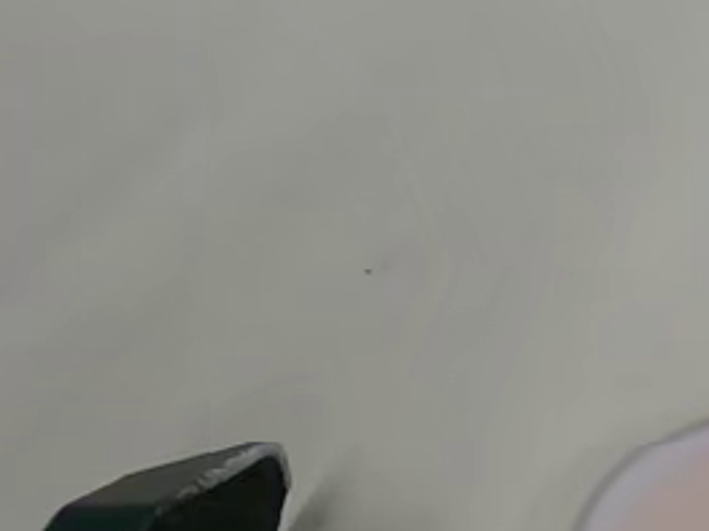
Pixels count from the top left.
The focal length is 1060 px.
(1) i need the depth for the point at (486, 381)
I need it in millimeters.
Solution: 124
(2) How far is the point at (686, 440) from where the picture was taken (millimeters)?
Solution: 92
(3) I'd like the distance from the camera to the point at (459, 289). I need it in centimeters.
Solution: 13.6
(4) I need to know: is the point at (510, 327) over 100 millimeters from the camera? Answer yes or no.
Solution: Yes
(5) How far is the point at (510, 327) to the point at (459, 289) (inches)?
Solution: 0.4
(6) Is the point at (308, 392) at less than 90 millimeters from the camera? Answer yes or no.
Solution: No
